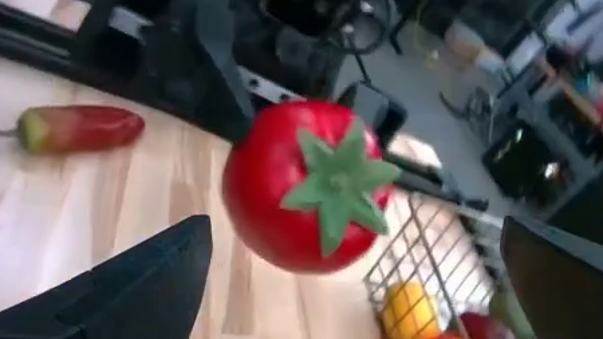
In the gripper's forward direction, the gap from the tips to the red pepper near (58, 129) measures 283 mm.
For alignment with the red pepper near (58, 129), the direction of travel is left.
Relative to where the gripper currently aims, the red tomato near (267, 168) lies 32 mm to the left and 1 mm up.
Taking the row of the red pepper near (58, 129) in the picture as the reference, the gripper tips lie below it.
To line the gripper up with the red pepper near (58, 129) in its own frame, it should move 254 mm to the left and 52 mm down.
